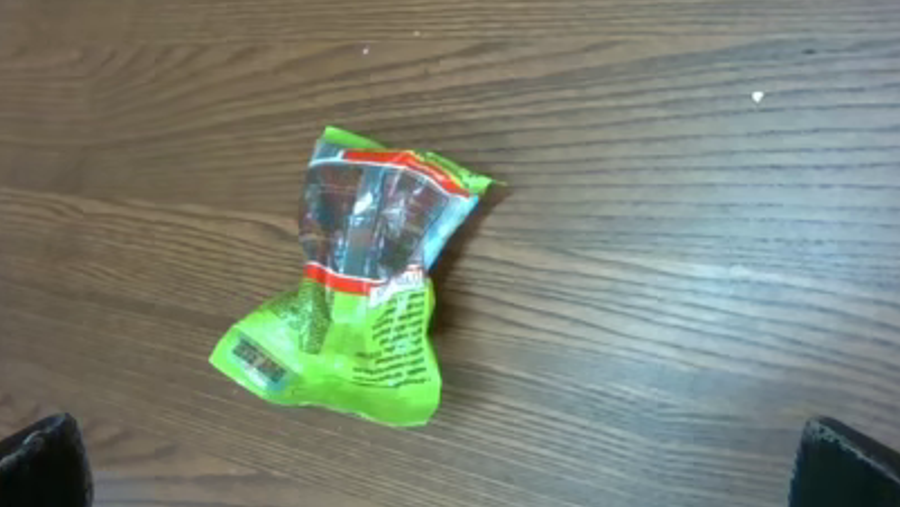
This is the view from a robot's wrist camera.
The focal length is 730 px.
**Question:** Ignoring left-right and up-down, how far ahead of the fingers along the gripper's axis is the green crinkled plastic snack bag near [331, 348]?
**Answer:** approximately 25.9 centimetres

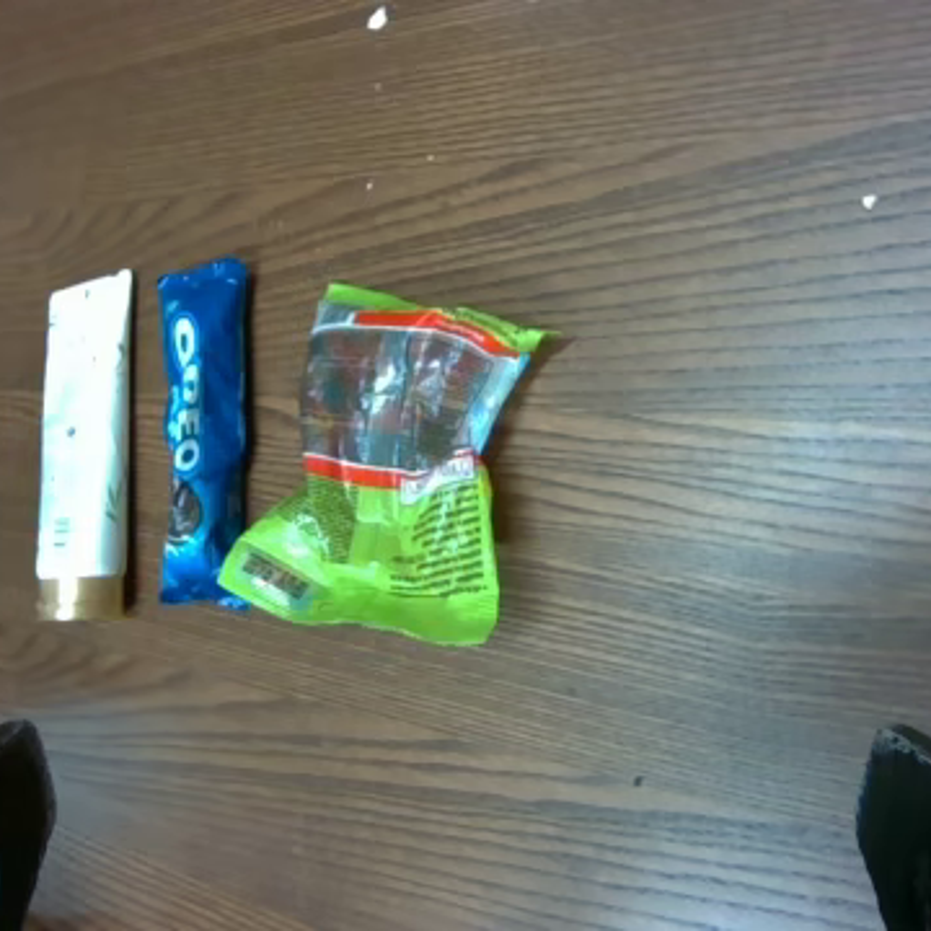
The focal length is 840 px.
**Question:** Ignoring left-right and up-down, how far ahead of the fingers along the gripper's axis is the green crinkled plastic snack bag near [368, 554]?
**Answer:** approximately 26.2 centimetres

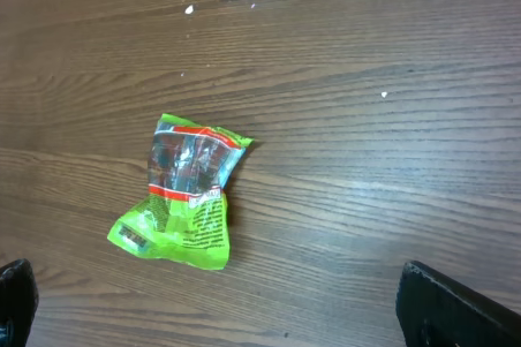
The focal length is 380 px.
**Question:** Ignoring left-right and up-down, how far ahead of the fingers along the gripper's axis is the green crinkled plastic snack bag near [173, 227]?
**Answer:** approximately 25.8 centimetres

